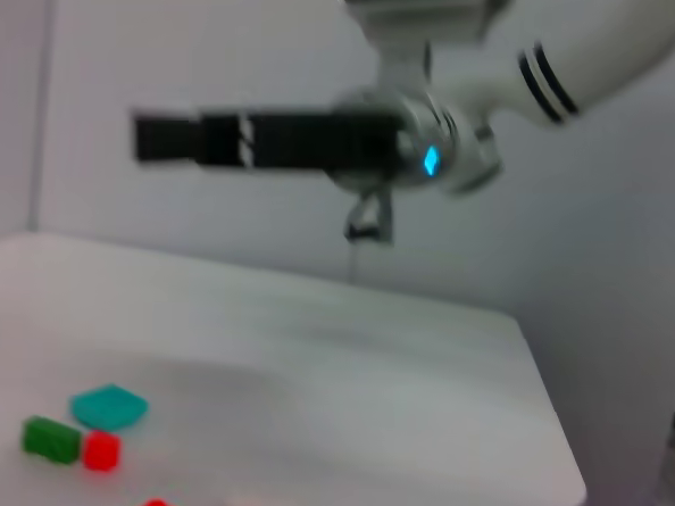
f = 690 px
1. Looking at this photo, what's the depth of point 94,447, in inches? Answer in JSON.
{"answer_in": 13.9}
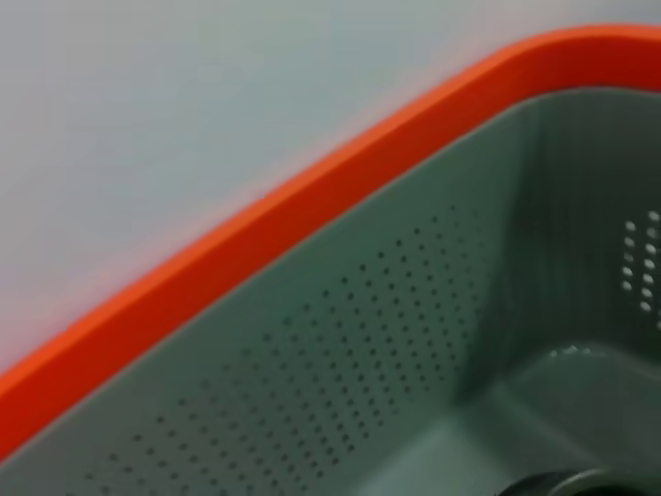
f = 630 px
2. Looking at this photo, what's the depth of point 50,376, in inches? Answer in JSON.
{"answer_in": 8.3}
